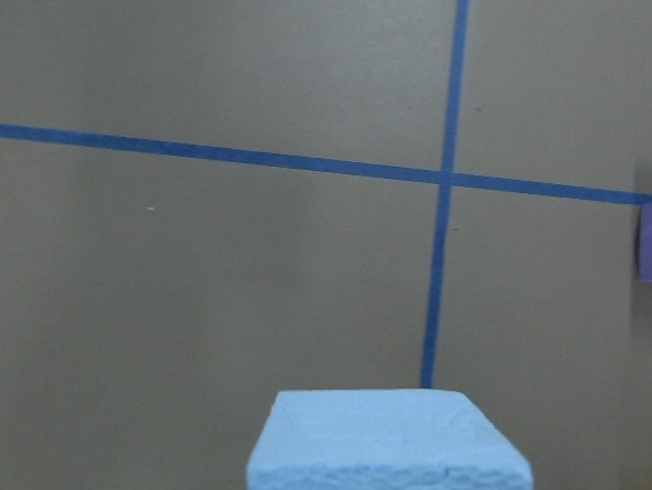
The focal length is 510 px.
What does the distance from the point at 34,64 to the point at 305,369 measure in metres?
0.300

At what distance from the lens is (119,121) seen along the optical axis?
1.240 ft

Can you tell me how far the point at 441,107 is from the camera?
1.312ft

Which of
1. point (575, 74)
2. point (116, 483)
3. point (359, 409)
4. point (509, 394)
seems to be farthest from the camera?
point (575, 74)

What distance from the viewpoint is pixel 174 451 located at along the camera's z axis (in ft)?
1.189

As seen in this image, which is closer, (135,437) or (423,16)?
(135,437)

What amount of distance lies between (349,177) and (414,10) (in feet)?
0.479

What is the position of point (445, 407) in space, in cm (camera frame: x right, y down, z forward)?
(3.3, 4.5, 14.0)

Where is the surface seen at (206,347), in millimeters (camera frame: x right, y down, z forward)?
(-86, 74, 370)

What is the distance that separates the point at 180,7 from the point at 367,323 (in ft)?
0.919

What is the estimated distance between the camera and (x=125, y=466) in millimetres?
359

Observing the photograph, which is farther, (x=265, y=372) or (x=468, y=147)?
(x=468, y=147)

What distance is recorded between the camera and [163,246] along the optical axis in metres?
0.373

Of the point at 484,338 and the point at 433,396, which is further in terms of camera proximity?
the point at 484,338

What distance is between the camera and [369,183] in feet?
1.281

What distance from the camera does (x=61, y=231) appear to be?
14.49 inches

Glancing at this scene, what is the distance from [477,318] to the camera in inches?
15.30

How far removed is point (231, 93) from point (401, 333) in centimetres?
22.3

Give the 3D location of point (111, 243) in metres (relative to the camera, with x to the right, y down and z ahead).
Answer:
(-0.155, -0.001, 0.370)

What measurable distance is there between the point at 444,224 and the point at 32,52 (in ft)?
1.093

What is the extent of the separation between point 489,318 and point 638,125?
203 millimetres

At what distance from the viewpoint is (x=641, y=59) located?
417 millimetres

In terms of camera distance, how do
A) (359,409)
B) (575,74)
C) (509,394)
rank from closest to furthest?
(359,409), (509,394), (575,74)
